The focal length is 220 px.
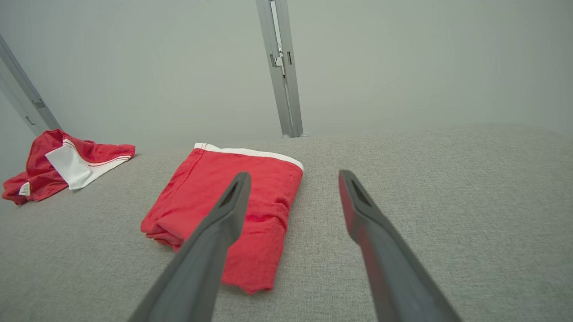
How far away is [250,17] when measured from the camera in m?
0.61

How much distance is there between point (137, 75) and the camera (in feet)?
2.45

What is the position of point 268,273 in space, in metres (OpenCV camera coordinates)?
(-0.015, 0.095, 0.183)

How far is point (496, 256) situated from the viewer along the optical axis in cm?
18.7

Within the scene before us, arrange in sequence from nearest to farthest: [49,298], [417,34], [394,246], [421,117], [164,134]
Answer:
1. [394,246]
2. [49,298]
3. [417,34]
4. [421,117]
5. [164,134]

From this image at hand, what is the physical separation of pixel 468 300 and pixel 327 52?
624 mm

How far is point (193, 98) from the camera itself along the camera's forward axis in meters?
0.76

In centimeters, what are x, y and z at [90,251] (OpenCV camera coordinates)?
(-24.4, 11.4, 26.4)

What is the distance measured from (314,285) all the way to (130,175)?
40.4cm

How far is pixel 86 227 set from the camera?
302 mm

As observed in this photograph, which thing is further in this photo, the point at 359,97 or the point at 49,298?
the point at 359,97

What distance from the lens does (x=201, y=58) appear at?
68.8 centimetres

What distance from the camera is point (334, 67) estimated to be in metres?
0.65

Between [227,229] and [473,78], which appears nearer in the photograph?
[227,229]

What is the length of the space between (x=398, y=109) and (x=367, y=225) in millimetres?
705

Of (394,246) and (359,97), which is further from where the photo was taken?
(359,97)

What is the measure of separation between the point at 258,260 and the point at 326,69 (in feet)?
1.97

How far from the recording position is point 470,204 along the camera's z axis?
238mm

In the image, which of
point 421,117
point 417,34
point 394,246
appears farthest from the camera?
point 421,117

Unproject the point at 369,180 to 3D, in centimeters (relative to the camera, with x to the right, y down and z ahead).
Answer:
(11.0, 2.8, 29.4)

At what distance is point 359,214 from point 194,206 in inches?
8.25

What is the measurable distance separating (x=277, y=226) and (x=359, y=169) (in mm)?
162

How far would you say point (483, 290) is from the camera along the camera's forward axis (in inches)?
6.58
